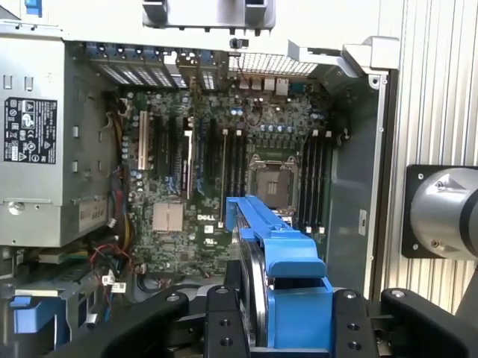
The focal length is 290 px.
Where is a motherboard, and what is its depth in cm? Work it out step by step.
Pixel: (172, 149)
Edge pixels: (128, 185), (325, 179)
Size in the image = sqrt((325 - 128)**2 + (185 - 179)**2) = 197 px
Actual size ~ 30.0 cm
Depth = focal length * actual size / size in the image = 290 * 30.0 / 197 = 44.2 cm
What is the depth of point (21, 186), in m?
0.292
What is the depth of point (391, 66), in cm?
30.1
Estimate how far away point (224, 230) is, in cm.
45.3
